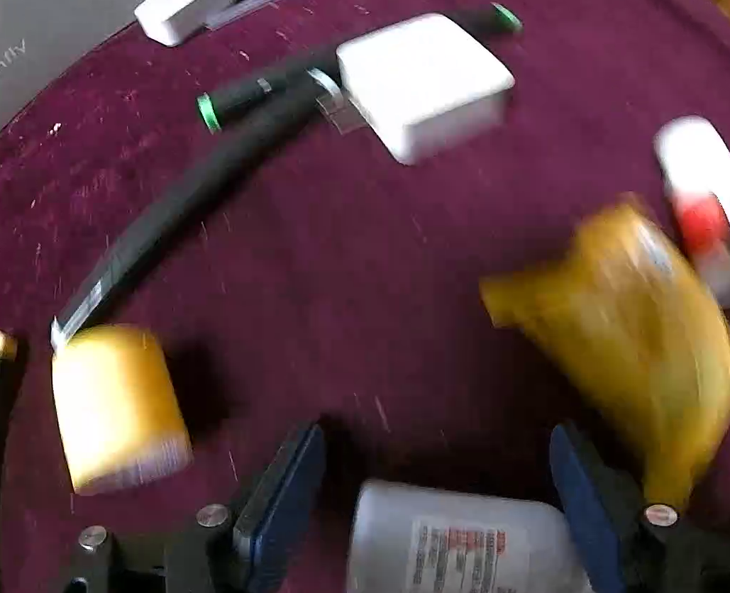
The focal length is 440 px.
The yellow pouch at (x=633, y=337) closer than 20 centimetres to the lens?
Yes.
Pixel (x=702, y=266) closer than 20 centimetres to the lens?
Yes.
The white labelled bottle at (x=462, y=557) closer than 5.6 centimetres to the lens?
No.
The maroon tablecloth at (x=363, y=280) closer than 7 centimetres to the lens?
No.
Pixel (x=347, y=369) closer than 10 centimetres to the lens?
No.
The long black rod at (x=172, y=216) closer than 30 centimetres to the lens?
Yes.
